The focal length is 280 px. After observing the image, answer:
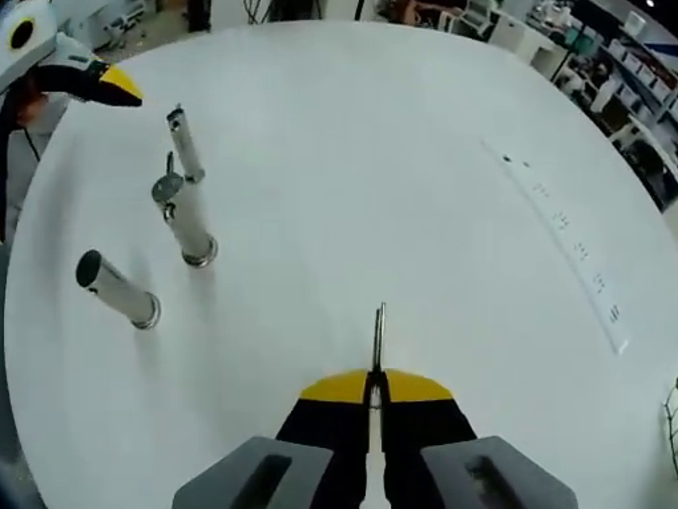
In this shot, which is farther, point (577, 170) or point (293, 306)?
point (577, 170)

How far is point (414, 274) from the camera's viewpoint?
185 millimetres

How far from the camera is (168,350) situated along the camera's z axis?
141 mm

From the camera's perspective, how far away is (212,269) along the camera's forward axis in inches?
6.69

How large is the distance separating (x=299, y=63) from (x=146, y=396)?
15.72 inches

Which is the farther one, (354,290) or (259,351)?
(354,290)

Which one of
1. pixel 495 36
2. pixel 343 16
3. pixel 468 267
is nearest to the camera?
pixel 468 267

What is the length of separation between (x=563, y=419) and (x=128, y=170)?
42.7cm

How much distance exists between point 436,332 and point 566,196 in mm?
273

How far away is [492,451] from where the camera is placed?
4.6 cm

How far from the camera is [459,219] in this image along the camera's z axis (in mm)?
214

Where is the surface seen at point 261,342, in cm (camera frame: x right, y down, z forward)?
(-4.5, 5.0, 15.3)

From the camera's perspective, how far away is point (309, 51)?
34.3 centimetres

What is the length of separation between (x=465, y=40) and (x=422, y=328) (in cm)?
79.0

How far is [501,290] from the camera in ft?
0.62

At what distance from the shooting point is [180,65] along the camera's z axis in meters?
0.30

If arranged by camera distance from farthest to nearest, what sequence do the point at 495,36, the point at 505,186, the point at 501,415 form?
the point at 495,36 > the point at 505,186 > the point at 501,415

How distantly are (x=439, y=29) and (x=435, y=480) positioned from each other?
256.6cm

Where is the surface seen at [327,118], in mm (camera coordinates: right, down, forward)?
(-13, -134, 256)

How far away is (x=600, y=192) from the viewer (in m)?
0.29

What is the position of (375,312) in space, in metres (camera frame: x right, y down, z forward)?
(0.022, 0.036, 0.168)

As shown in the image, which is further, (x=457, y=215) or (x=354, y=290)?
(x=457, y=215)

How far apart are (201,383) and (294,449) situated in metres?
0.11
